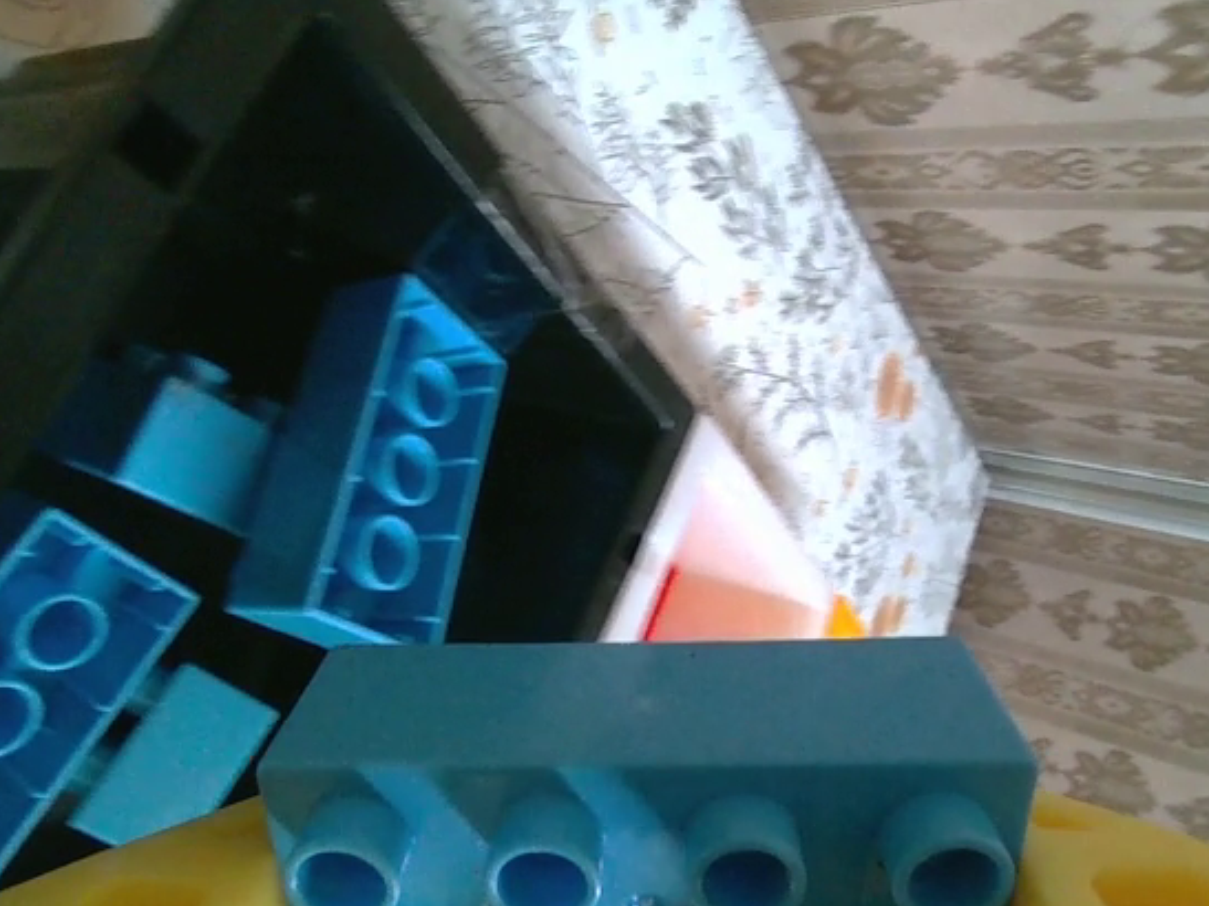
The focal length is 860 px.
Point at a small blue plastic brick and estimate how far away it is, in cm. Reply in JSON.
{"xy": [540, 840], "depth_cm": 6.7}
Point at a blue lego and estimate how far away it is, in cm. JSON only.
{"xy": [54, 624], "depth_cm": 14.2}
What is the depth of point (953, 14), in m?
0.31
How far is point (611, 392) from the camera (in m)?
0.17
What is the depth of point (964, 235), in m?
0.46
